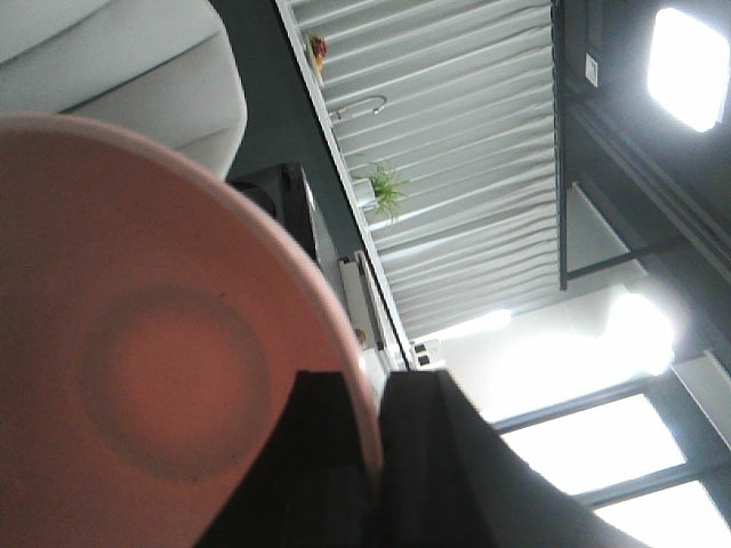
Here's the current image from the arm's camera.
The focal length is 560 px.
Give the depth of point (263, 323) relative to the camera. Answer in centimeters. 16 cm.
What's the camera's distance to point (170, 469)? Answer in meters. 0.17 m.
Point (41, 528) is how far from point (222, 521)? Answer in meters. 0.11 m.
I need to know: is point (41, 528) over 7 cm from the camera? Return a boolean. True
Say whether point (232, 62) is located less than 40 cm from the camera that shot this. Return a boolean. False
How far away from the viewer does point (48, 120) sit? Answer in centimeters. 12 cm.
